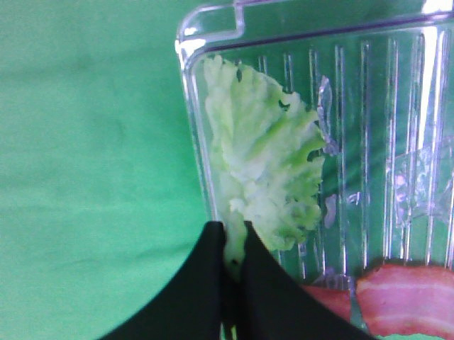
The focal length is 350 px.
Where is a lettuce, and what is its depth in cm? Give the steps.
Location: (265, 166)
Edges: (209, 160), (319, 152)
Size in the image = √((319 − 209)² + (160 − 152)²) = 110 px
True size ≈ 5.4 cm
Distance from the camera = focal length × true size / size in the image = 350 × 5.4 / 110 = 17.2 cm
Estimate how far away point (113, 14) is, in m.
0.152
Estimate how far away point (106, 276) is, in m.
0.205
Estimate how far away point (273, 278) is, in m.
0.082
